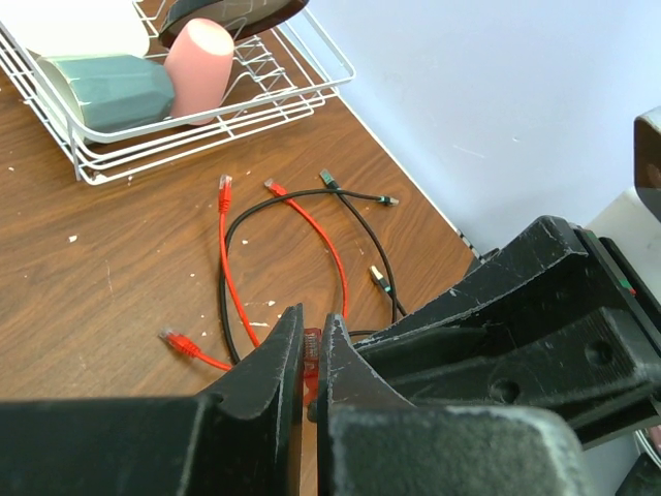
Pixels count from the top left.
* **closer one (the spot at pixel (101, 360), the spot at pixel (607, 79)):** the spot at pixel (101, 360)
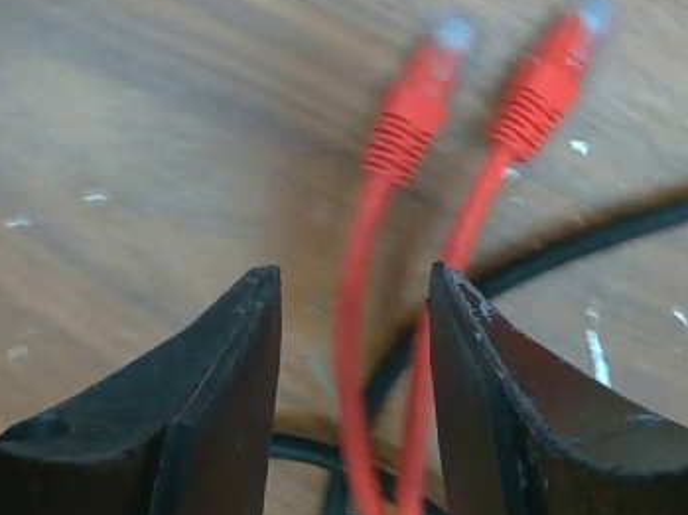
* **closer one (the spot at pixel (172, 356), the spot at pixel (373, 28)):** the spot at pixel (172, 356)
